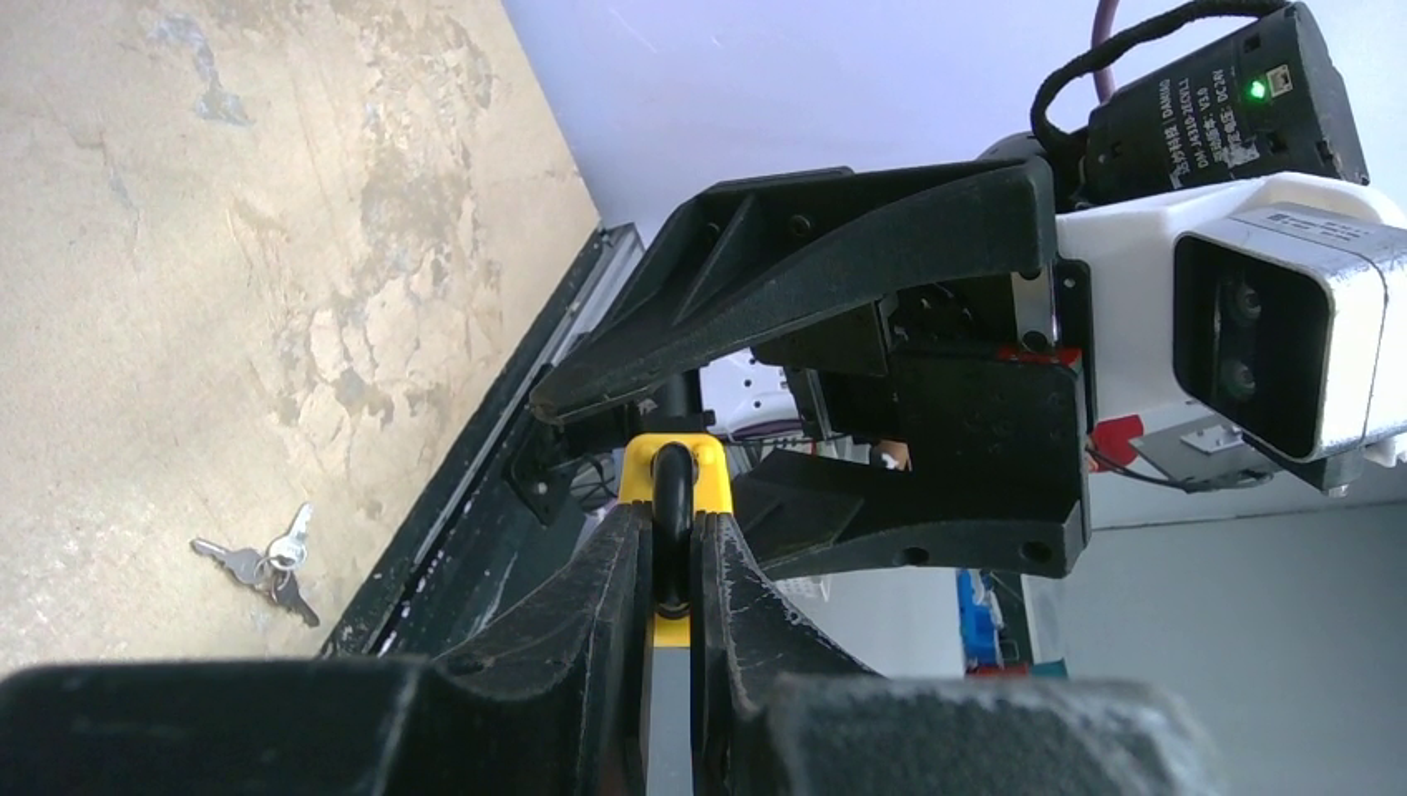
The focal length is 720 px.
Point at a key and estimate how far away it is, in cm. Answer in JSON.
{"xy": [241, 563], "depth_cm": 36.0}
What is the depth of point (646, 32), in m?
0.699
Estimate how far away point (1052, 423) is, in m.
0.186
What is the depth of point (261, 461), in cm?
38.0
